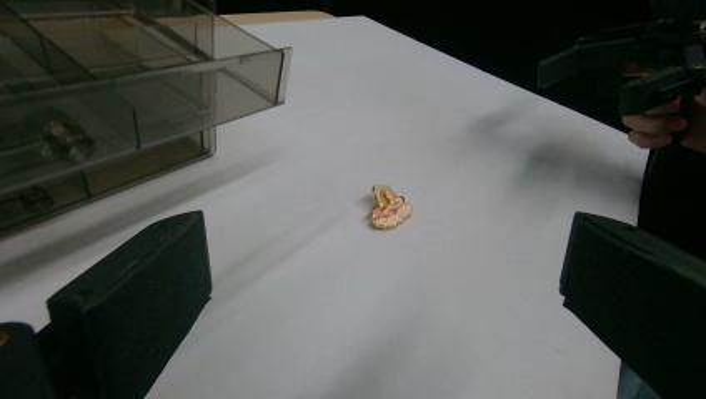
### Depth check: which is nearer the camera, the surface at x=298, y=128 or the surface at x=200, y=122?
1. the surface at x=200, y=122
2. the surface at x=298, y=128
1

### How far back from the lens is the surface at x=160, y=80?
1. 8 cm
2. 13 cm
3. 5 cm
2

### Is the surface at x=388, y=190 less than 46 cm away from where the picture was taken?
1. Yes
2. No
1

### does the surface at x=208, y=87 exceed 24 cm in distance from the camera
1. No
2. Yes
1

### camera to the surface at x=448, y=275 distance pls
1. 50 cm
2. 110 cm
3. 23 cm
3

### depth from camera for the surface at x=470, y=298
1. 35 cm
2. 13 cm
3. 22 cm
3

